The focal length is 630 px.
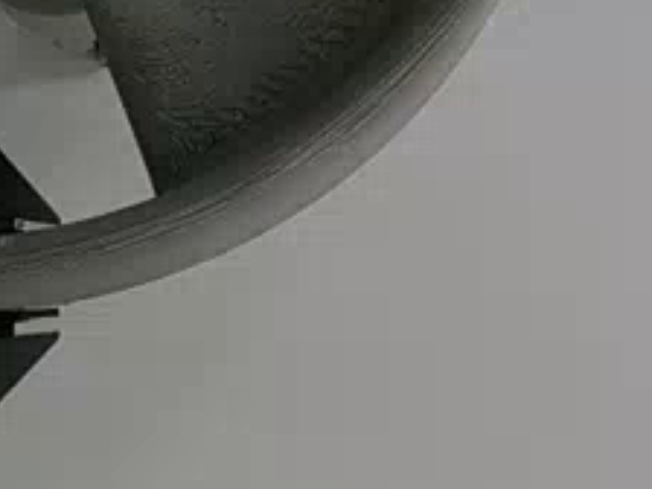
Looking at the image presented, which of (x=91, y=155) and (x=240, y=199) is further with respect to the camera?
(x=91, y=155)

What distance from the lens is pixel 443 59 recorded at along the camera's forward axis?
12.9 cm

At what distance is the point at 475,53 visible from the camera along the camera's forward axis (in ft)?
1.034

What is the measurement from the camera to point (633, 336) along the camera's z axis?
30.3cm

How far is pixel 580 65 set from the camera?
1.048ft

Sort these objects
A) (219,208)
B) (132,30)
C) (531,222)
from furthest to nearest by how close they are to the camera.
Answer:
1. (531,222)
2. (132,30)
3. (219,208)

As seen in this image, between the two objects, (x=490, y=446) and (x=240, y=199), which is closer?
(x=240, y=199)

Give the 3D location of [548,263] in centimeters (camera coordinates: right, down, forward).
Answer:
(10.7, 0.9, 30.4)

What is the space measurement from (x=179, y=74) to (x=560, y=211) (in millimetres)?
225

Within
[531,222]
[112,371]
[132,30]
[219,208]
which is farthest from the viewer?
[531,222]

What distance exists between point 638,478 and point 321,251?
18.4 centimetres

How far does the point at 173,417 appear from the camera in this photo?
27.8 cm

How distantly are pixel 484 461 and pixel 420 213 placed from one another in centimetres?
11.9

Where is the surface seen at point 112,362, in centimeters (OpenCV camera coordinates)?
(-9.7, 5.3, 27.9)

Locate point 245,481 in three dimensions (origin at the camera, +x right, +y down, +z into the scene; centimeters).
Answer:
(-3.6, 10.7, 27.7)

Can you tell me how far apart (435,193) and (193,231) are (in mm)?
202

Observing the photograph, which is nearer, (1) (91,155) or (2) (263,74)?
(2) (263,74)

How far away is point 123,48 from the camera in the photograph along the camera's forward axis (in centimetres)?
13.7

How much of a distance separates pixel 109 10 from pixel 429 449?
0.229 meters

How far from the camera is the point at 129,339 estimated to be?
0.281 meters

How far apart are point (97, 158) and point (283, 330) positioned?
117mm

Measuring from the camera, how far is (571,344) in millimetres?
299

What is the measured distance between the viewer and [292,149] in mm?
118
